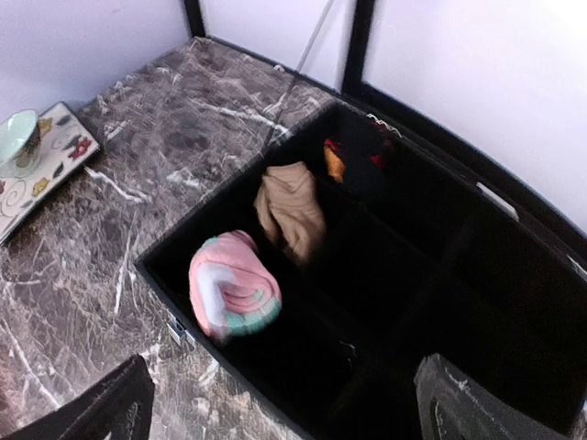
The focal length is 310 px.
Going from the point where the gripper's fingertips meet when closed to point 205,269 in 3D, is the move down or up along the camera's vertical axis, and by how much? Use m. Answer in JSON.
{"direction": "up", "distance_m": 0.023}

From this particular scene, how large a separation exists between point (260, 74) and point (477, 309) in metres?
0.42

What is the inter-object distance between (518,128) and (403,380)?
222mm

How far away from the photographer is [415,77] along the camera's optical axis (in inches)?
9.79

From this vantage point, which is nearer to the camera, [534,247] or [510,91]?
[510,91]

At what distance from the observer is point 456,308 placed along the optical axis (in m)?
0.22

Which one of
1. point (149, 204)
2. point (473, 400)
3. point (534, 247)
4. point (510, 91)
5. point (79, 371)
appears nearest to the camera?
point (473, 400)

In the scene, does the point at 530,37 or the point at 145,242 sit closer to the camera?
the point at 530,37

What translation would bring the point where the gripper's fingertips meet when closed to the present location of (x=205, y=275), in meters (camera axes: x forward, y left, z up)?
(0.088, 0.047, 0.019)

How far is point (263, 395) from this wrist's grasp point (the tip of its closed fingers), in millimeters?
91

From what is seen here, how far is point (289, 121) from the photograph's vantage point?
1.282 ft

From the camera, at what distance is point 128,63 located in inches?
20.15

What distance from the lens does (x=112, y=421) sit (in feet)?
0.23

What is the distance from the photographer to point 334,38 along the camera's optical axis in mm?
378

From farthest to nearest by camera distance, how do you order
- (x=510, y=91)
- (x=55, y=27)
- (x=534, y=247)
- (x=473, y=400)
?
(x=55, y=27)
(x=534, y=247)
(x=510, y=91)
(x=473, y=400)

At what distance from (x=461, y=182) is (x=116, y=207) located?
364mm

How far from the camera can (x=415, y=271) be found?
23.2 centimetres

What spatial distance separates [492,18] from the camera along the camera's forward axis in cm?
16.3

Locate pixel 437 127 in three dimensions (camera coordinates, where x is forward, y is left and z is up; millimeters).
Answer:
(254, -138, 84)

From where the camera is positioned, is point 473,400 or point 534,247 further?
point 534,247

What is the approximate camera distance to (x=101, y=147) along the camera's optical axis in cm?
38.9

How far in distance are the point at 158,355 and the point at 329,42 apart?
43.4cm

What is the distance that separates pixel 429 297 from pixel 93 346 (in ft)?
1.01

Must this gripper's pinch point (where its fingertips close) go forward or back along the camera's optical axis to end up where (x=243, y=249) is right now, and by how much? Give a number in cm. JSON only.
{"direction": "forward", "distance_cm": 12.5}

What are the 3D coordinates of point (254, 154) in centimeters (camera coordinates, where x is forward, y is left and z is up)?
(36.4, 3.6, 7.8)

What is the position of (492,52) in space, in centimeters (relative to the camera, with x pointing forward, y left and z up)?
(18.3, -16.1, 13.0)

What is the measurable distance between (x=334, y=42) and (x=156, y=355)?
17.02 inches
